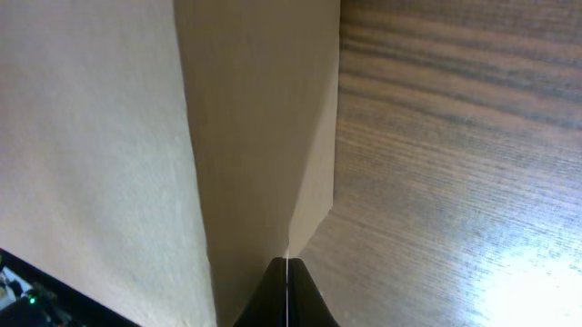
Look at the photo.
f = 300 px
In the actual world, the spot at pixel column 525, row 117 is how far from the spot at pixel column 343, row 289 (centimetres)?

13.5 cm

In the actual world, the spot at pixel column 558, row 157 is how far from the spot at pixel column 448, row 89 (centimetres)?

4.9 cm

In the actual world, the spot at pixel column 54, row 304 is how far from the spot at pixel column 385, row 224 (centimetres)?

42.2 cm

